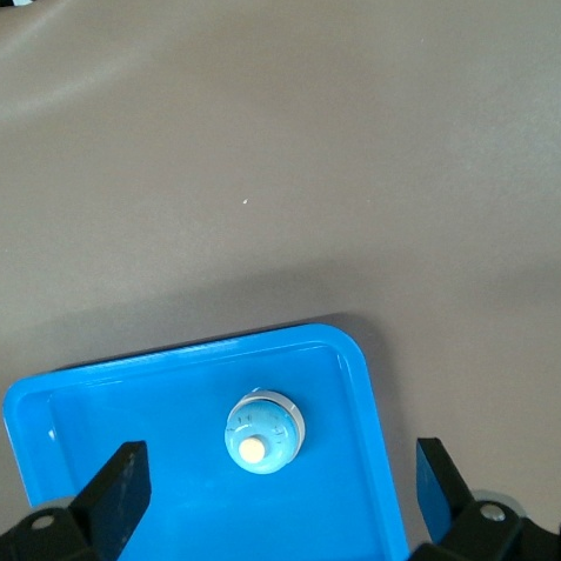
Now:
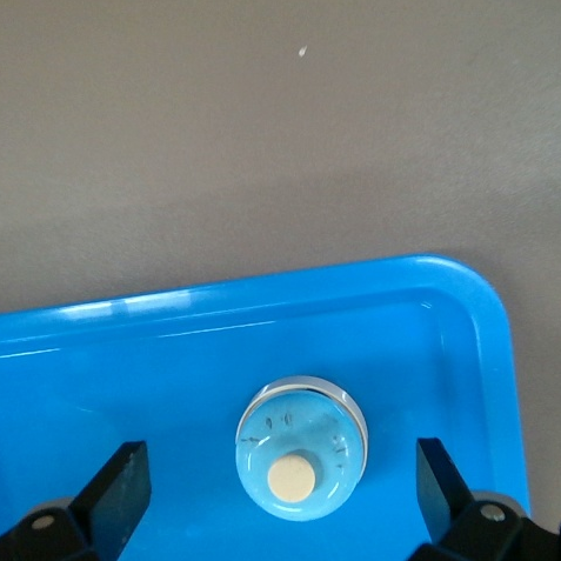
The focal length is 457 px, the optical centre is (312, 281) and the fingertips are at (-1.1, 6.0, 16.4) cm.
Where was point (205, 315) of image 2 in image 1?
[204, 361]
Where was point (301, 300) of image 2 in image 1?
[252, 352]
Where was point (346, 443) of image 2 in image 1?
[285, 429]
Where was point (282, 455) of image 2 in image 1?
[247, 437]
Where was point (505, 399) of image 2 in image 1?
[366, 404]
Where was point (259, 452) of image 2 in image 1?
[236, 436]
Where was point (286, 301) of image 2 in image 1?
[244, 353]
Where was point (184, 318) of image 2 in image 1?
[192, 363]
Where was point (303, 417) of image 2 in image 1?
[258, 416]
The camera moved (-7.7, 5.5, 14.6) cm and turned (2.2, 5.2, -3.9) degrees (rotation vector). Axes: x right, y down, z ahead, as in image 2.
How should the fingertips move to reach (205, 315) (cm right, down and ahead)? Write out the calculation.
Same point in image 1: (204, 361)
Lens distortion: small
Without the rotation = (204, 361) rotated by (-2.2, -5.2, 3.9) degrees = (152, 372)
Shift in y = 372 - 315 = 57 px
Pixels from centre = 372 - 281 = 91 px
Depth = (focal length · move down - pixels from centre · move ahead) / shift = (457 · 5.5 - 91 · 14.6) / 57 = (2513.5 - 1328.6) / 57 = 1184.9 / 57 = 20.8 cm
Right of the camera = (x - centre x) · depth / focal length = (205 - 312) · 20.8 / 457 = -4.9 cm
Down from the camera = (y - centre y) · depth / focal length = (315 - 281) · 20.8 / 457 = 1.5 cm
From the fingertips = (right, down, depth) - fingertips = (-4.9, 1.5, 20.8) - (-1.1, 6.0, 16.4) = (-3.8, -4.5, 4.4) cm
Would closing now pinch that exact spot? no
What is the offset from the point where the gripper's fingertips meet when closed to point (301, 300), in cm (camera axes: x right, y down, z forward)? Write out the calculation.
Same point in image 1: (252, 352)
Lens distortion: small
Without the rotation = (252, 352) rotated by (-2.2, -5.2, 3.9) degrees = (203, 366)
Shift in x = 203 - 301 = -98 px
Pixels from centre = 203 - 312 = -109 px
Depth = (focal length · move right - pixels from centre · move ahead) / shift = (457 · (-7.7) - (-109) · 14.6) / (-98) = (-3518.9 - (-1591.4)) / (-98) = -1927.5 / (-98) = 19.7 cm
Right of the camera = (x - centre x) · depth / focal length = (301 - 312) · 19.7 / 457 = -0.5 cm
Down from the camera = (y - centre y) · depth / focal length = (300 - 281) · 19.7 / 457 = 0.8 cm
From the fingertips = (right, down, depth) - fingertips = (-0.5, 0.8, 19.7) - (-1.1, 6.0, 16.4) = (0.6, -5.2, 3.3) cm
Would closing now pinch that exact spot? no
